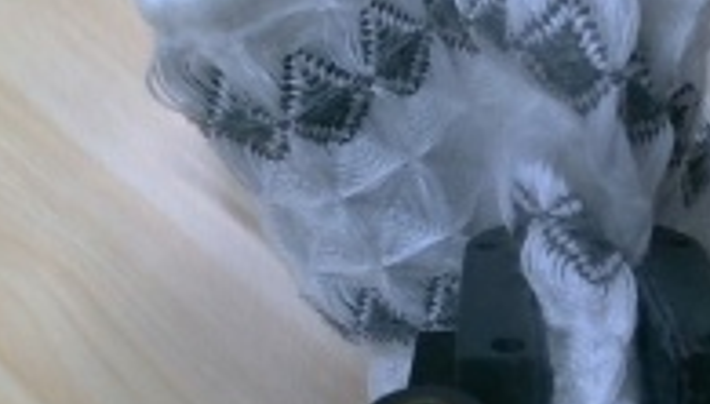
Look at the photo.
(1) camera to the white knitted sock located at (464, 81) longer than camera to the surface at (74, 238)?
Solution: No
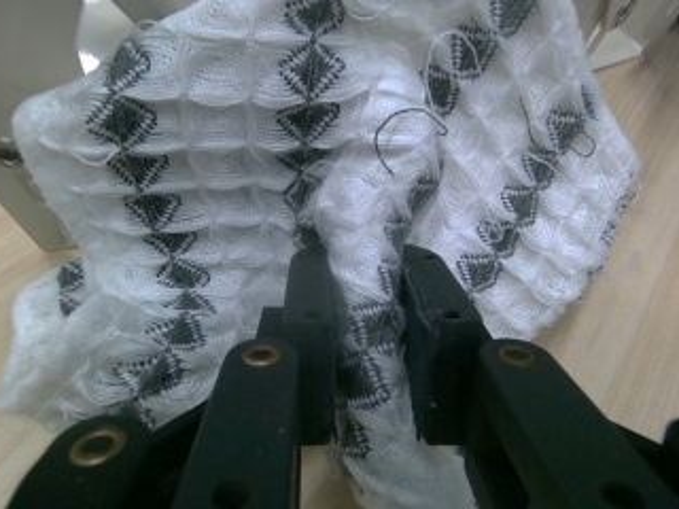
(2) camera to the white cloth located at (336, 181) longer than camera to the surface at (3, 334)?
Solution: No
